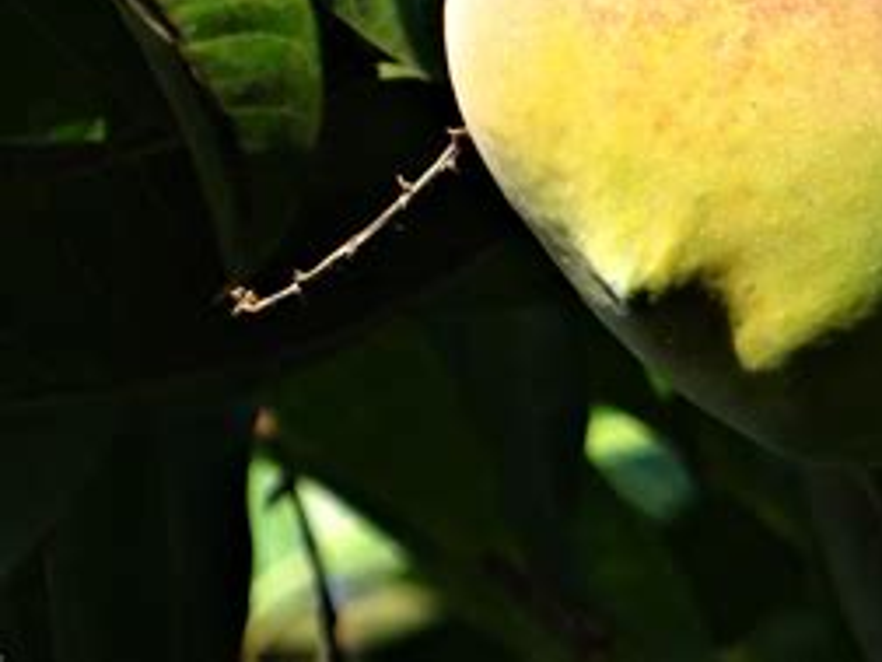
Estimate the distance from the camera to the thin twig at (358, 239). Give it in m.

0.718 meters

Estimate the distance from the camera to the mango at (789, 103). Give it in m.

0.624 meters

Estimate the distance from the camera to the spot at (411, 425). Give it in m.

0.963 meters

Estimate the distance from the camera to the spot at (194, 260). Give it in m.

0.812 meters

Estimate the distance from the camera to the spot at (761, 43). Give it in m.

0.627 meters

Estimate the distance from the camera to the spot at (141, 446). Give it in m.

0.887 meters

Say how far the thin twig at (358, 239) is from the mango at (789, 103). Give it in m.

0.116 meters

